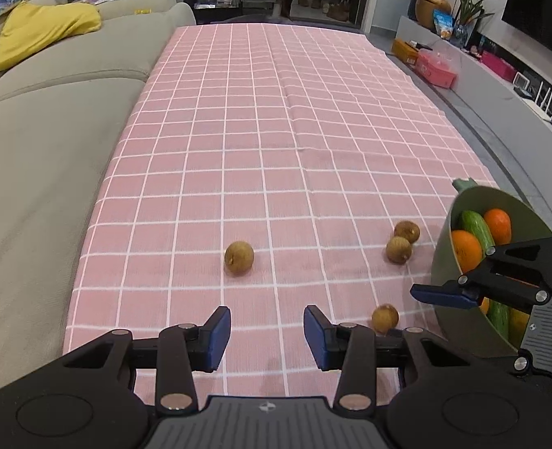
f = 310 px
pixel x=326, y=46 range from camera - 71.2 cm
3D dist pixel x=459, y=374 to pixel x=326, y=46 - 83.6 cm
pixel x=483, y=143 z-depth - 131.3 cm
estimated depth of pixel x=299, y=189 - 34.4 cm
